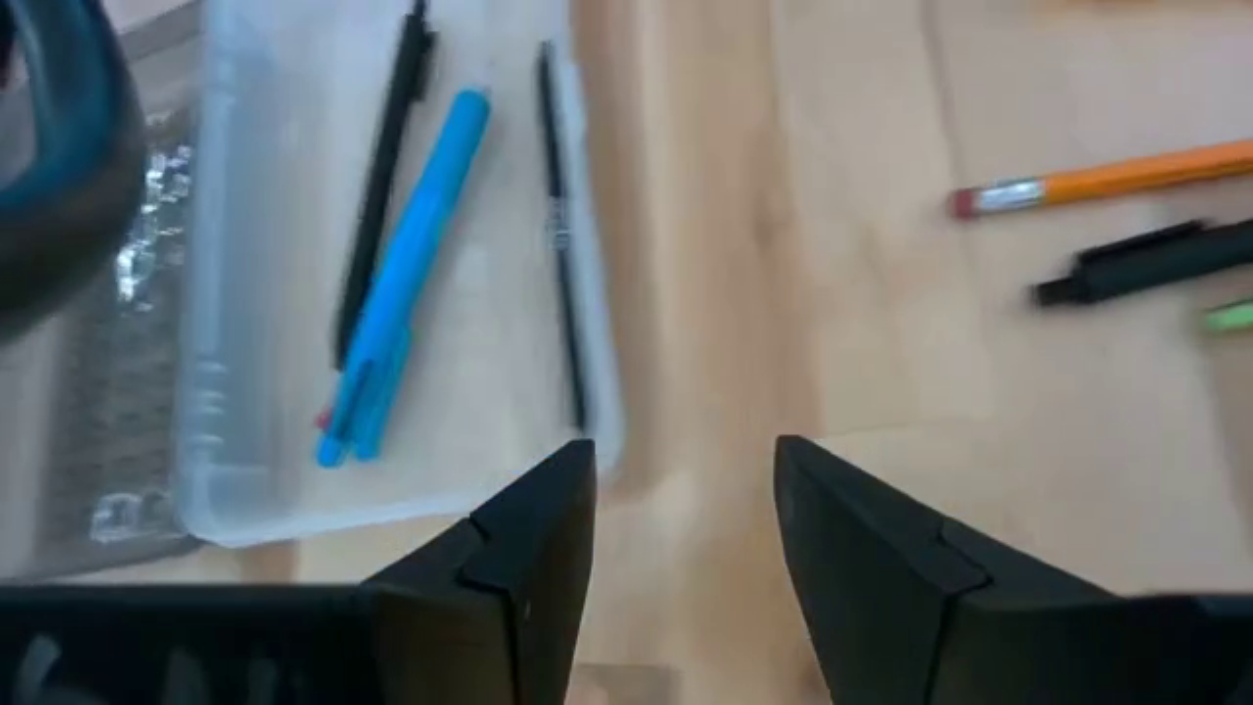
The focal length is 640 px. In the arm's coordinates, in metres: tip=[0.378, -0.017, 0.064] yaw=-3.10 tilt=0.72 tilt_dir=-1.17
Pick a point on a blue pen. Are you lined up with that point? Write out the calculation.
Blue pen: pixel (372, 375)
Going straight down, the gripper lands at: (746, 505)
Gap right in the image ~ -0.112 m
Gap up in the image ~ 0.043 m
Image right, in the arm's axes = (cos(yaw), sin(yaw)) = (cos(-3.10), sin(-3.10)) = (-0.999, -0.042)
Image up, in the arm's axes = (-sin(yaw), cos(yaw)) = (0.042, -0.999)
Move = gap right * image right + gap up * image up = -0.112 * (-0.999, -0.042) + 0.043 * (0.042, -0.999) = (0.114, -0.038) m
Target = tip + move = (0.378, -0.017) + (0.114, -0.038) = (0.492, -0.055) m
Length of the move = sqrt(0.114**2 + (-0.038)**2) = 0.120 m
Lined up (within 0.02 m)? 0.120 >= 0.02, so no
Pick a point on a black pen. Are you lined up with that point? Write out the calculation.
Black pen: pixel (558, 206)
Going straight down, the gripper lands at: (746, 505)
Gap right in the image ~ -0.055 m
Gap up in the image ~ 0.098 m
Image right, in the arm's axes = (cos(yaw), sin(yaw)) = (cos(-3.10), sin(-3.10)) = (-0.999, -0.042)
Image up, in the arm's axes = (-sin(yaw), cos(yaw)) = (0.042, -0.999)
Move = gap right * image right + gap up * image up = -0.055 * (-0.999, -0.042) + 0.098 * (0.042, -0.999) = (0.059, -0.096) m
Target = tip + move = (0.378, -0.017) + (0.059, -0.096) = (0.437, -0.113) m
Length of the move = sqrt(0.059**2 + (-0.096)**2) = 0.113 m
Lined up (within 0.02 m)? 0.113 >= 0.02, so no
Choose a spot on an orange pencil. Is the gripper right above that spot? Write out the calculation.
Orange pencil: pixel (1107, 177)
Going straight down, the gripper lands at: (746, 505)
Gap right in the image ~ 0.097 m
Gap up in the image ~ 0.077 m
Image right, in the arm's axes = (cos(yaw), sin(yaw)) = (cos(-3.10), sin(-3.10)) = (-0.999, -0.042)
Image up, in the arm's axes = (-sin(yaw), cos(yaw)) = (0.042, -0.999)
Move = gap right * image right + gap up * image up = 0.097 * (-0.999, -0.042) + 0.077 * (0.042, -0.999) = (-0.094, -0.081) m
Target = tip + move = (0.378, -0.017) + (-0.094, -0.081) = (0.284, -0.098) m
Length of the move = sqrt((-0.094)**2 + (-0.081)**2) = 0.124 m
Lined up (within 0.02 m)? 0.124 >= 0.02, so no
